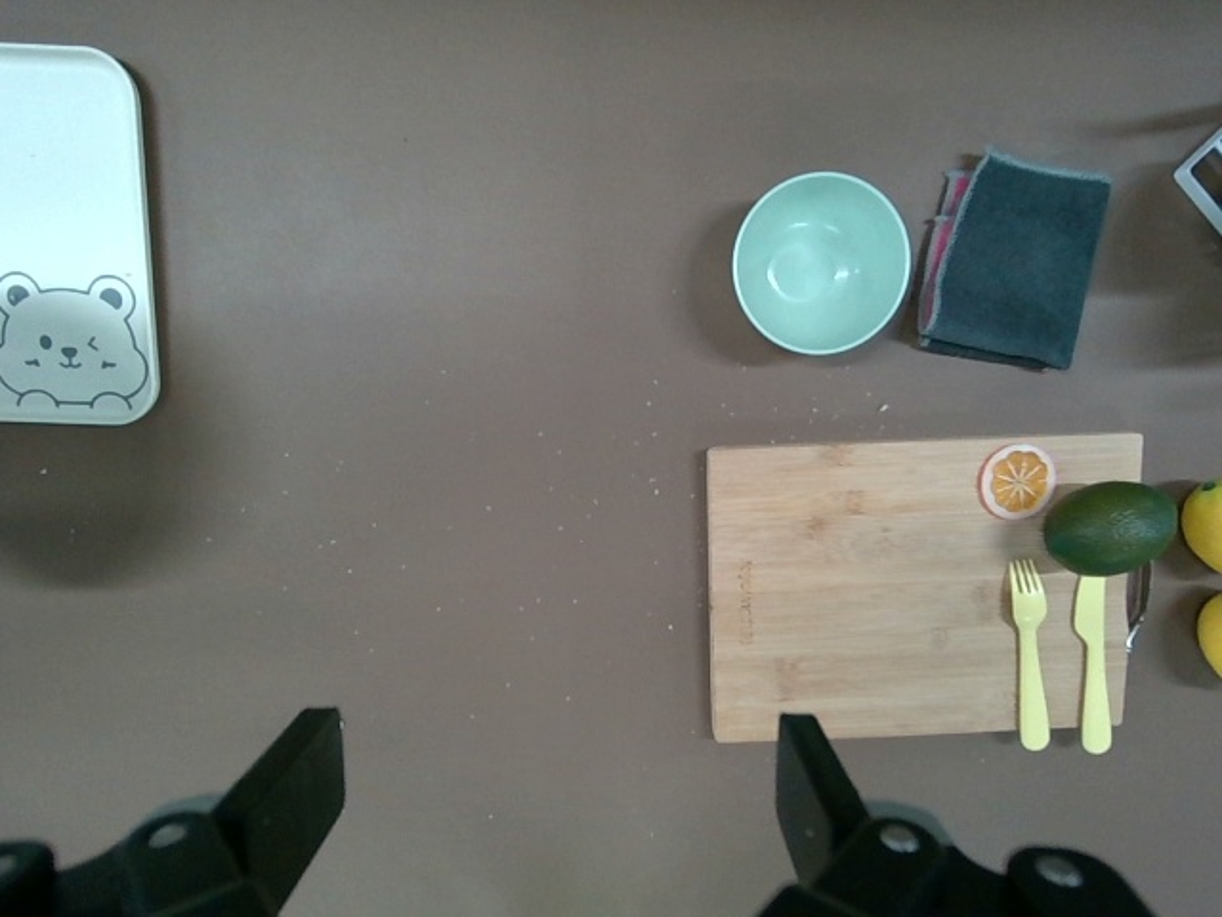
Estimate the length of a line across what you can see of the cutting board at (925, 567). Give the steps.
Actual size ≈ 23.7 cm
Edges: (921, 442), (931, 734)
Size in the image = √((931 − 921)² + (734 − 442)²) = 292 px
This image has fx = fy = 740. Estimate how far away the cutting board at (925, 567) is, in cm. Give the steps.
Distance from the camera = focal length × actual size ÷ size in the image = 740 × 23.7 ÷ 292 = 60.1 cm
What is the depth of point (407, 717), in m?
0.61
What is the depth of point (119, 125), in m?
0.53
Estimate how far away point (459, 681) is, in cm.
60.2
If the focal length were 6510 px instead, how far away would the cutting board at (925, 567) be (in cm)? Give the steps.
Distance from the camera = focal length × actual size ÷ size in the image = 6510 × 23.7 ÷ 292 = 528.4 cm
